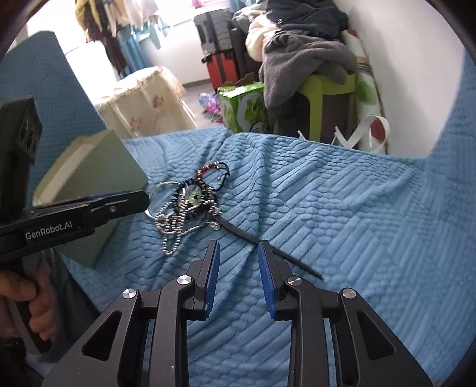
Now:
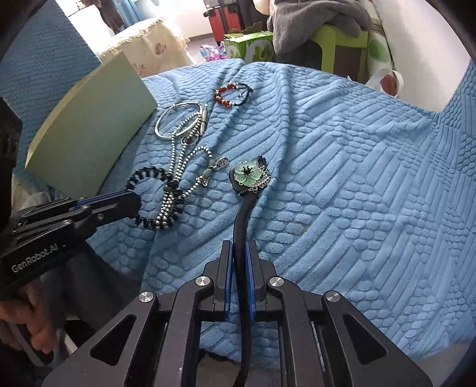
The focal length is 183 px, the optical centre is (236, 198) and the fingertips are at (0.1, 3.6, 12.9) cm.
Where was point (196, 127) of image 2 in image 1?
[179, 209]
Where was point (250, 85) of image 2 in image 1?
[229, 164]
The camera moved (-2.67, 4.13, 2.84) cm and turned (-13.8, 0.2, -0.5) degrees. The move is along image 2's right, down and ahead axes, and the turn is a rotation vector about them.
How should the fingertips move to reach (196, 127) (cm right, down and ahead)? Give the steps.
Match in image 1: (179, 209)
Lens distortion: too large to triangulate
Estimated depth ≈ 18.5 cm
Right of the camera ≈ -4.4 cm
Down from the camera ≈ -7.7 cm
Offset = (right, down, depth) − fingertips = (-4.4, -7.7, 18.5) − (0.1, 3.6, 12.9) = (-4.5, -11.3, 5.6) cm
Between the fingers? no
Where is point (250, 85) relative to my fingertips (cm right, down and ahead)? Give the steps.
Match in image 1: (229, 164)
Lens distortion: too large to triangulate
Estimated depth ≈ 20.4 cm
Right of the camera ≈ 1.8 cm
Down from the camera ≈ -14.7 cm
Offset = (right, down, depth) − fingertips = (1.8, -14.7, 20.4) − (0.1, 3.6, 12.9) = (1.7, -18.3, 7.5) cm
Between the fingers? no
